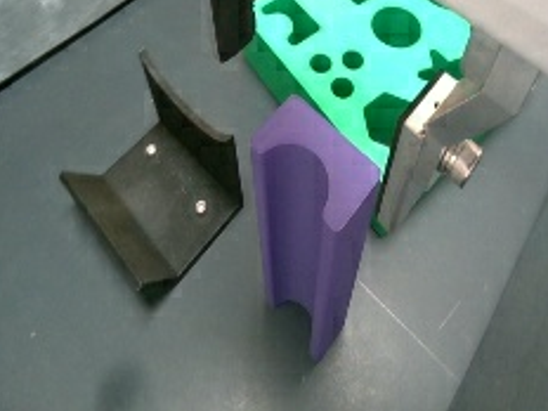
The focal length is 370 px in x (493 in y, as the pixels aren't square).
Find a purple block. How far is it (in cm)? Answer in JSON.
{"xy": [315, 192], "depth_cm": 19.7}
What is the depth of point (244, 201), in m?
0.35
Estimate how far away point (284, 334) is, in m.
0.29
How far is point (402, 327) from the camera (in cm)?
29.3
